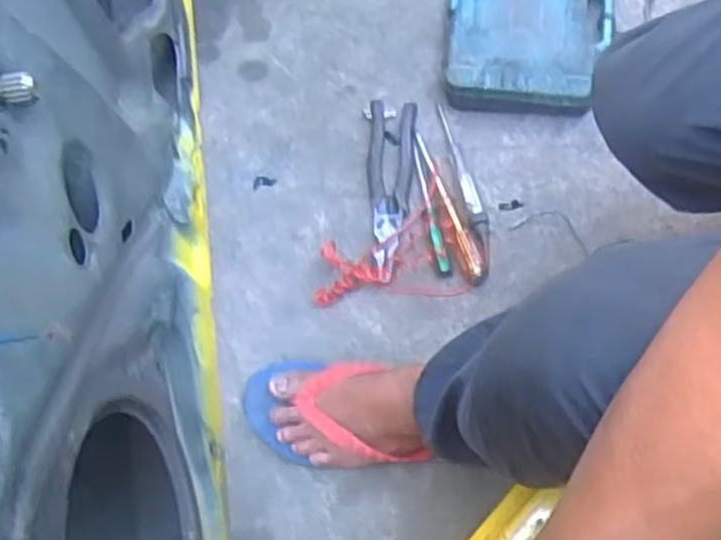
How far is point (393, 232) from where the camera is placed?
0.879 metres

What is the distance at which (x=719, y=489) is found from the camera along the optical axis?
0.252m

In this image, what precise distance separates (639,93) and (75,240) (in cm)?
36.0

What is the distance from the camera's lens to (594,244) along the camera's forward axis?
86.9 cm

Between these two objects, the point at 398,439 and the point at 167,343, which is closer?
the point at 167,343

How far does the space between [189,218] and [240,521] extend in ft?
1.258

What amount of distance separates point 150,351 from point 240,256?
1.530ft

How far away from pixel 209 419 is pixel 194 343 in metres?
0.051

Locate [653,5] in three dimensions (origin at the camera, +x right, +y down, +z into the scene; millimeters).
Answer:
(366, -332, 972)

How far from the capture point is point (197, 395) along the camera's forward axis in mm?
493

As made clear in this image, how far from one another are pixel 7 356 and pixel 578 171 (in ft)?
2.345

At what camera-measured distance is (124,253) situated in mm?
452

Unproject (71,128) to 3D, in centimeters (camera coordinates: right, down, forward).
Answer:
(-13.8, -6.8, 41.9)

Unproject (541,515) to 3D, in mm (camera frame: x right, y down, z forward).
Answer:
(115, 157, 492)

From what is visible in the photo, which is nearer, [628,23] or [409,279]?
[409,279]

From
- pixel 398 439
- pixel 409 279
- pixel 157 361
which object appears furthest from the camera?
pixel 409 279

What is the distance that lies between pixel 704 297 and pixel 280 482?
0.633 meters

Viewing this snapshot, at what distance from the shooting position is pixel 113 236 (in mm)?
447

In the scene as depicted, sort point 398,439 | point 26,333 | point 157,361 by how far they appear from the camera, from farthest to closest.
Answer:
1. point 398,439
2. point 157,361
3. point 26,333

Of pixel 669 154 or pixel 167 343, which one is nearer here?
pixel 167 343

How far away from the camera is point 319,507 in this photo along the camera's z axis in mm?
808

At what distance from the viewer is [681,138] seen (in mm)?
508

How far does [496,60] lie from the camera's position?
894 millimetres
